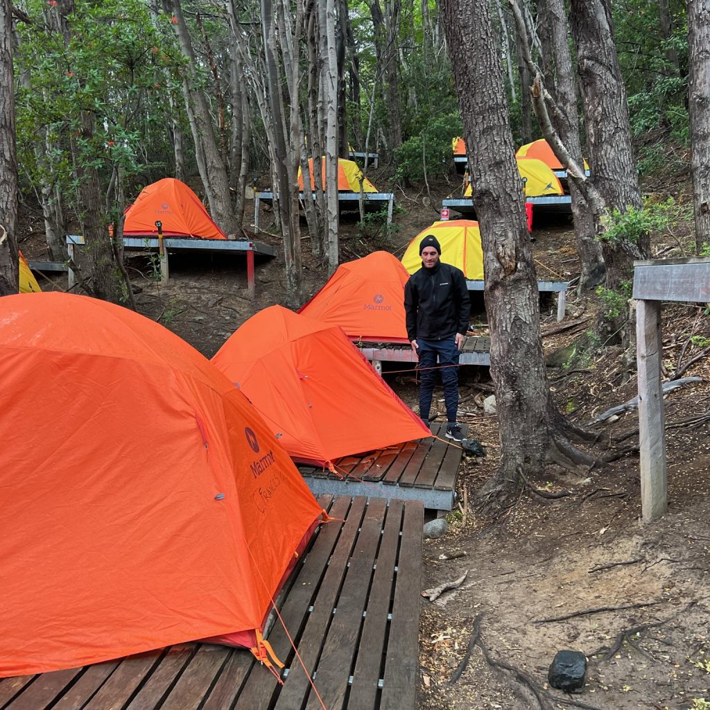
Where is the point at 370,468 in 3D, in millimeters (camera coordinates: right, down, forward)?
(135, 984, 5359)

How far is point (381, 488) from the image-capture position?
5.04 metres

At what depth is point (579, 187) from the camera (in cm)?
571

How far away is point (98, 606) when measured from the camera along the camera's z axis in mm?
2758

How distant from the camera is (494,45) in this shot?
15.1 feet

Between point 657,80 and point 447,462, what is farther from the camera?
point 657,80

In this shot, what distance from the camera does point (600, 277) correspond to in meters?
9.38

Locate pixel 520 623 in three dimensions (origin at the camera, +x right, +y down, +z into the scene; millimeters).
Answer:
(853, 1386, 3186)

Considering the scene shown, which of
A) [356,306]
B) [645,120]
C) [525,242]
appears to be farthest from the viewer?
[645,120]

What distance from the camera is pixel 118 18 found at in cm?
794

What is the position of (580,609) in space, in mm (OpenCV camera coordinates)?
(1140, 1288, 3121)

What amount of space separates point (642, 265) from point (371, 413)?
3.02 metres

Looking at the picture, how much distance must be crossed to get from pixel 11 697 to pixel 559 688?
223 cm

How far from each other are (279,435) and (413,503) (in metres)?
1.42

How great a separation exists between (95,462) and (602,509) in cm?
307

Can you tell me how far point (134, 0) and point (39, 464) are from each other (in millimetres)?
7544

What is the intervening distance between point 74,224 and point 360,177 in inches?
289

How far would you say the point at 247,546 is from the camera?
2973 millimetres

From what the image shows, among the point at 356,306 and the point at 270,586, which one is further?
the point at 356,306

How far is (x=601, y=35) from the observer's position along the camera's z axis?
6.60 m

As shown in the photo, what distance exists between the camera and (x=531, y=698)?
2.63m

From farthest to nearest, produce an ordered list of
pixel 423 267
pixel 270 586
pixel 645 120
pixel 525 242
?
1. pixel 645 120
2. pixel 423 267
3. pixel 525 242
4. pixel 270 586

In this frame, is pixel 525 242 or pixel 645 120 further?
pixel 645 120
